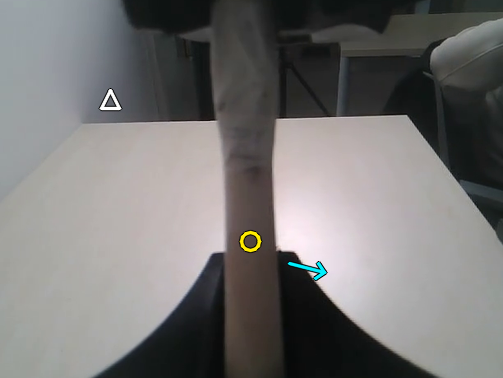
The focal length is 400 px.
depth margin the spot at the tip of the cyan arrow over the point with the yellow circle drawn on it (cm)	37.1
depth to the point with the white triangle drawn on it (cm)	101.7
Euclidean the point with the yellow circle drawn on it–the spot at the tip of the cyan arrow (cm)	38.9
